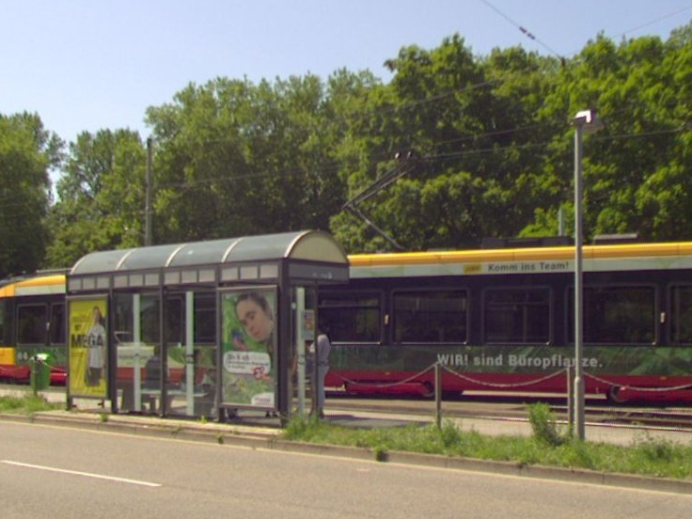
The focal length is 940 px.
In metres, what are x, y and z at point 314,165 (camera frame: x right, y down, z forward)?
(-2.58, -7.23, 74.84)

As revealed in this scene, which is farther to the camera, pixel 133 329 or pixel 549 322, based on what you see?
pixel 549 322

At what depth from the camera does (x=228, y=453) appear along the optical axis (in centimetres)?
1287

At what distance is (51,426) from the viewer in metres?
16.5

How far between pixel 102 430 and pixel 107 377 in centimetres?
122

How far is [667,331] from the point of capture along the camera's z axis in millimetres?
19082

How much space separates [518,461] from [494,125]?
38.6m

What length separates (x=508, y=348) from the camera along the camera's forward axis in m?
20.3

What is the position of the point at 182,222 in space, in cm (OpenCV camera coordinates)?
(-1337, -289, 7665)

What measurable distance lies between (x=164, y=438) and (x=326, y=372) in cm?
285

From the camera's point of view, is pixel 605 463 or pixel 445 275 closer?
pixel 605 463

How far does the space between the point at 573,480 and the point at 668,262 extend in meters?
10.0

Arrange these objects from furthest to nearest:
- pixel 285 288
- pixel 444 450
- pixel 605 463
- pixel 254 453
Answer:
pixel 285 288
pixel 254 453
pixel 444 450
pixel 605 463

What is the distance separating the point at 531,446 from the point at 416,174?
115 feet

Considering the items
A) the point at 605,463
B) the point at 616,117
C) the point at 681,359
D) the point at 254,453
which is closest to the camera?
the point at 605,463

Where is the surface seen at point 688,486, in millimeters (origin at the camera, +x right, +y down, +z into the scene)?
(3492, 2254, 9603)

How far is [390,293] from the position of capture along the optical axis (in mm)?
21432

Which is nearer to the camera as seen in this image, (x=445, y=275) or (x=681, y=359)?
(x=681, y=359)

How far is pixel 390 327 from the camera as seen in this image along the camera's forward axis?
2140 cm

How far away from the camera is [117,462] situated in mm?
11755

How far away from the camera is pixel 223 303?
14.8m

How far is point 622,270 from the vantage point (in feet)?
64.2

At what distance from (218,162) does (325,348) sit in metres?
61.9
